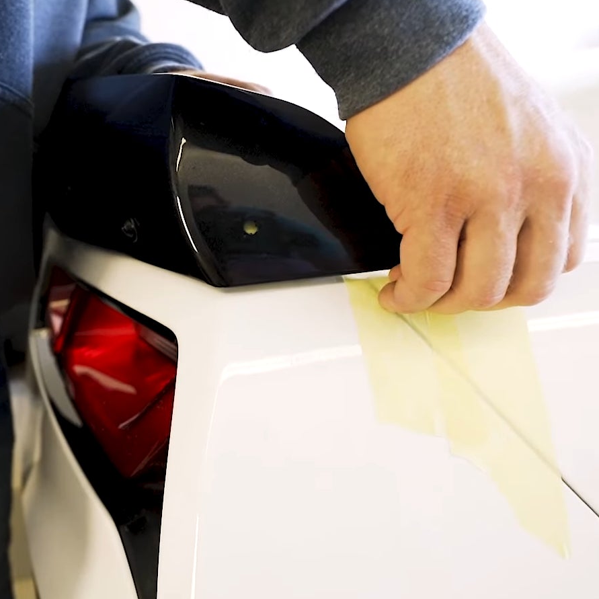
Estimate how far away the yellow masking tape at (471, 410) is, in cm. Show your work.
Endpoints: (347, 278), (566, 555)
Real span ≈ 20.5 cm
Span in the image = √((566 − 347)² + (555 − 278)²) = 353 px
Focal length ≈ 750 px
Depth = focal length × real span / span in the image = 750 × 20.5 / 353 = 43.6 cm
